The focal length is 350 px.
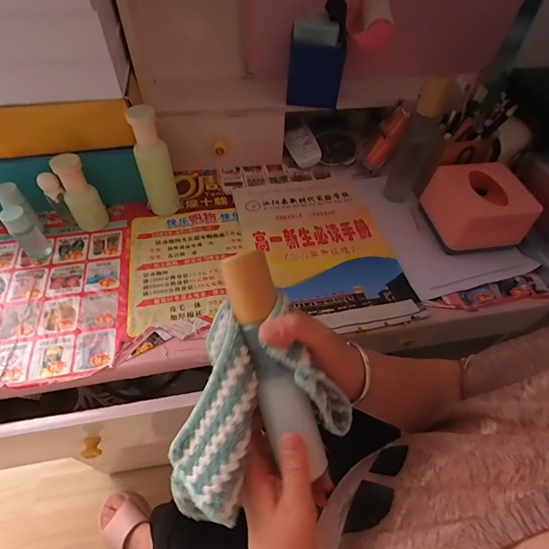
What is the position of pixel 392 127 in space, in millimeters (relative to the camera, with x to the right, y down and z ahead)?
(197, -246, 592)

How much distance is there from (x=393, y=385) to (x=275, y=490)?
14.5cm

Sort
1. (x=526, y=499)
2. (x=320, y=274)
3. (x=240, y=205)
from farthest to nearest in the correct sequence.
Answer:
(x=240, y=205) > (x=320, y=274) > (x=526, y=499)

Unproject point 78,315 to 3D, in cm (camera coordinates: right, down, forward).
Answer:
(-23.8, 5.0, 43.0)

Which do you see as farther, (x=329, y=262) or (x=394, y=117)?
(x=394, y=117)

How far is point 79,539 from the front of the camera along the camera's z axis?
2.830 feet

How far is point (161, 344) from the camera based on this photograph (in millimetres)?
409

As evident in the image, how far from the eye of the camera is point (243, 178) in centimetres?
60.9

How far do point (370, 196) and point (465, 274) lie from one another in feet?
0.653

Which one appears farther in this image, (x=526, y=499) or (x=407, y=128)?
(x=407, y=128)

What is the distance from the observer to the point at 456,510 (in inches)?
9.18

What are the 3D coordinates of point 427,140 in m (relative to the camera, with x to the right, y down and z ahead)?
(0.223, -0.196, 0.516)

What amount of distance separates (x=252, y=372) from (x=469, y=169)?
0.468 m

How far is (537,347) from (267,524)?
0.229 m

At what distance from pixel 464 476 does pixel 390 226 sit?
37.5cm

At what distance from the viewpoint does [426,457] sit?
27.6 cm

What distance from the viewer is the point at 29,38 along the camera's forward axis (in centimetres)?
39.2

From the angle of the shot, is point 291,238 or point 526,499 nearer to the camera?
point 526,499

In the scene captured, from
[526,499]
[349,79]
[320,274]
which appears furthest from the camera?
[349,79]

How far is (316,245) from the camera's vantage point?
517 mm

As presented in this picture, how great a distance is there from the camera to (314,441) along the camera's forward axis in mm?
270

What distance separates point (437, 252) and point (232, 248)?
0.992 ft

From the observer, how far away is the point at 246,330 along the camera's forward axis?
263mm
